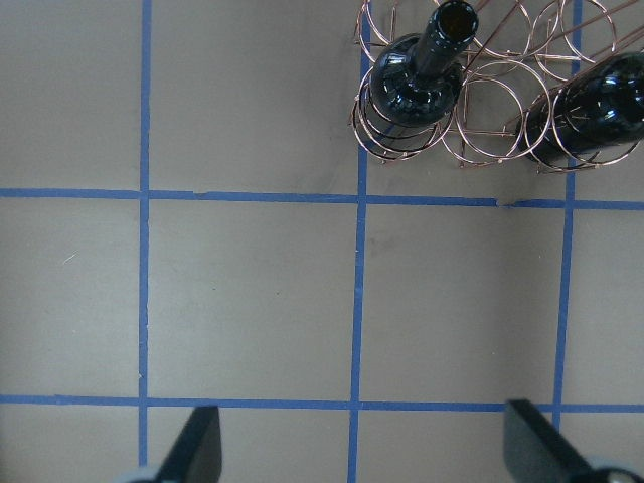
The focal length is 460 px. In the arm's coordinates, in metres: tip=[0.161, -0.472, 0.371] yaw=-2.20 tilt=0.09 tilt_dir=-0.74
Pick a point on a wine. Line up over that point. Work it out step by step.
Wine: pixel (417, 74)
Where the gripper would land: (333, 289)
Offset right in the image ≈ 0.059 m
Offset up in the image ≈ 0.175 m
Image right, in the arm's axes = (cos(yaw), sin(yaw)) = (cos(-2.20), sin(-2.20)) = (-0.589, -0.808)
Image up, in the arm's axes = (-sin(yaw), cos(yaw)) = (0.808, -0.589)
Move = offset right × image right + offset up × image up = 0.059 × (-0.589, -0.808) + 0.175 × (0.808, -0.589) = (0.107, -0.151) m
Goal = tip + move = (0.161, -0.472) + (0.107, -0.151) = (0.268, -0.623) m
Length of the move = √(0.107² + (-0.151)²) = 0.185 m
Lined up before moving (within 0.02 m)? 0.185 ≥ 0.02, so no
